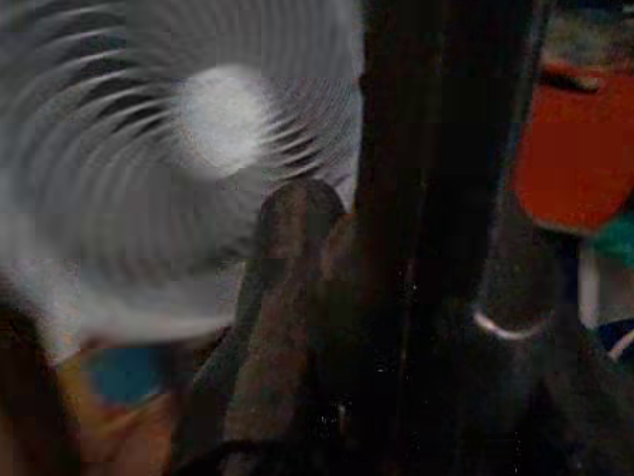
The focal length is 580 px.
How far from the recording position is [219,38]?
314 mm

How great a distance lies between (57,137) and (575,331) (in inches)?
10.26

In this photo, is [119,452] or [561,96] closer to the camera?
[561,96]

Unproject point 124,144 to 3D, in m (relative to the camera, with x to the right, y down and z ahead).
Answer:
(-0.097, -0.047, 0.296)

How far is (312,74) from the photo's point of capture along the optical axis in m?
0.352

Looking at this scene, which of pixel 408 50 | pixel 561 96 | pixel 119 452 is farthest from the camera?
pixel 119 452

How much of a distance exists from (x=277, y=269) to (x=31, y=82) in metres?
0.234

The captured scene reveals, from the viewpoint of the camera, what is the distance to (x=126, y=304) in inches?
11.05

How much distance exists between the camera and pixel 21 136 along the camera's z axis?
25.7 centimetres

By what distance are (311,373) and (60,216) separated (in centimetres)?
24.2

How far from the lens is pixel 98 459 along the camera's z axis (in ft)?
2.851

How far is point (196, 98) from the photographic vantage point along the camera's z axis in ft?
1.026

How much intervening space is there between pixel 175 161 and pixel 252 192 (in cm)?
5.2

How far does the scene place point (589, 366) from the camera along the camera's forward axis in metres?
0.060

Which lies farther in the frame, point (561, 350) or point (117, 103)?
point (117, 103)

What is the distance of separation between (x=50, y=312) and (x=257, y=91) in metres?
0.164

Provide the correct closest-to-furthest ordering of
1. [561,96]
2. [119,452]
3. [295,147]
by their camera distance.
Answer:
[295,147] → [561,96] → [119,452]

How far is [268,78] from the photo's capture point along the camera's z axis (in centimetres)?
33.8

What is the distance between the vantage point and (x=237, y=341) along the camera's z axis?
63 millimetres

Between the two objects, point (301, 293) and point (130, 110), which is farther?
point (130, 110)

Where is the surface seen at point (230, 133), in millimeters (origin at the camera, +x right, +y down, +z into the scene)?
(-48, -59, 328)

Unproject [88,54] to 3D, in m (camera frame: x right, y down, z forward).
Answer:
(-0.107, -0.086, 0.275)

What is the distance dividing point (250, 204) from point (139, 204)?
0.068 meters
